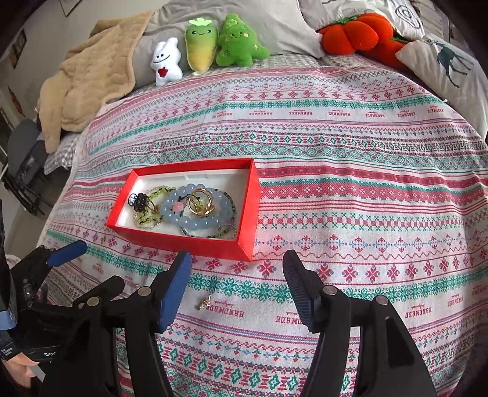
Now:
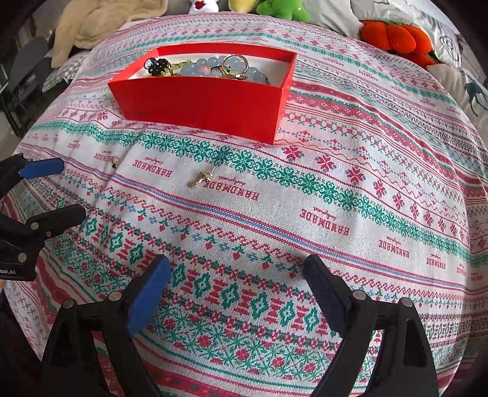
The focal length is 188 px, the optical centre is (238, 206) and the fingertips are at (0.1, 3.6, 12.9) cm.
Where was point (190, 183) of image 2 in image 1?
[197, 307]
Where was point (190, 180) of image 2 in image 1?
[196, 304]
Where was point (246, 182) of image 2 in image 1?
[234, 303]
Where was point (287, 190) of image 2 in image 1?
[264, 304]
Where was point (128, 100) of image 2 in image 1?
[127, 234]
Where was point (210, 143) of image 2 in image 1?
[203, 274]
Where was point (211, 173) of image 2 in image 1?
[209, 299]
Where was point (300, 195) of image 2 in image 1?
[275, 306]
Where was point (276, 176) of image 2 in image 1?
[256, 292]
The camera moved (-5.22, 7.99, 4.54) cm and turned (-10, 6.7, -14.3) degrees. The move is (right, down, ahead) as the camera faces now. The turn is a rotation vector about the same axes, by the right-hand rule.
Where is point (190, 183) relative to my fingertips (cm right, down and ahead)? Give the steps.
Same point in image 1: (197, 307)
Lens distortion: too large to triangulate
Depth ≈ 14.4 cm
Right of the camera = (x − centre x) × depth / focal length = (190 − 238) × 14.4 / 188 = -3.7 cm
Down from the camera = (y − centre y) × depth / focal length = (183 − 206) × 14.4 / 188 = -1.8 cm
From the fingertips = (right, down, depth) − fingertips = (-3.7, -1.8, 14.4) − (0.1, 3.6, 12.9) = (-3.8, -5.4, 1.5) cm
Is that point where the fingertips would close? no
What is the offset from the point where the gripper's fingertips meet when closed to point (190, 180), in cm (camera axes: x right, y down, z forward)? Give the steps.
Same point in image 1: (196, 304)
Lens distortion: too large to triangulate
Depth ≈ 14.5 cm
Right of the camera ≈ -3.9 cm
Down from the camera ≈ -2.0 cm
From the fingertips = (right, down, depth) − fingertips = (-3.9, -2.0, 14.5) − (0.1, 3.6, 12.9) = (-4.0, -5.6, 1.6) cm
Is that point where the fingertips would close? no
